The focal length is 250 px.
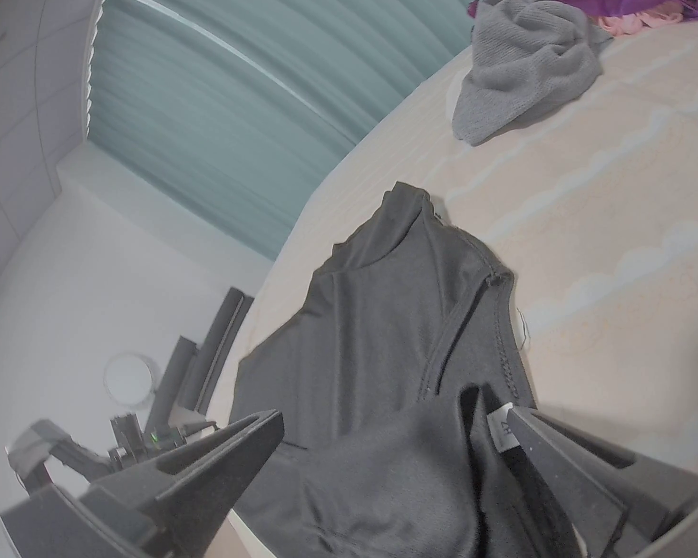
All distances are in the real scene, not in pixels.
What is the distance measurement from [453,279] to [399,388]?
0.084 metres

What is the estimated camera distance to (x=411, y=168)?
36.1cm

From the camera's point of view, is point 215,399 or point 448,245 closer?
point 448,245

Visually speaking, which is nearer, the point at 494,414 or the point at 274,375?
the point at 494,414

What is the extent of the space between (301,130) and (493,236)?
1.725 m

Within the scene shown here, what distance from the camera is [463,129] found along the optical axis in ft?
0.797

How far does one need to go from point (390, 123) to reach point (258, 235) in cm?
204.6

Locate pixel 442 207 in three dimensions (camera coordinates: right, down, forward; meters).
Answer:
(0.092, -0.072, 0.229)

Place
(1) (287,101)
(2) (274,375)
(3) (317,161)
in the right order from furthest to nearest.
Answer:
(3) (317,161)
(1) (287,101)
(2) (274,375)

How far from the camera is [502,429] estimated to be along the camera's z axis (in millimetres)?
85

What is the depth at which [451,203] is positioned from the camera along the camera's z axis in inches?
8.68

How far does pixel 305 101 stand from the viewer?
1.362m

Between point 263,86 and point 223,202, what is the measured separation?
1229mm

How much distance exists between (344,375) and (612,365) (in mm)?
191

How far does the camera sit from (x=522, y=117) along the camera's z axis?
0.581ft

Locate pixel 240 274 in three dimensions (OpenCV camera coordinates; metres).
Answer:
(-1.169, -0.050, 2.587)

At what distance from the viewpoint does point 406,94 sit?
1173mm

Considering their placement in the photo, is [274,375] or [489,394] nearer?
[489,394]

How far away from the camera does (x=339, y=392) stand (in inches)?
7.91

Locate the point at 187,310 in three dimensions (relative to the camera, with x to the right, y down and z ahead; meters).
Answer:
(-1.553, 0.275, 2.163)

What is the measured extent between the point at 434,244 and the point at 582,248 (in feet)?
0.371

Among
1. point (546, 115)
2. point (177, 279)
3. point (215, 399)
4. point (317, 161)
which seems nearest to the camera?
point (546, 115)

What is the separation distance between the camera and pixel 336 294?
0.294 metres
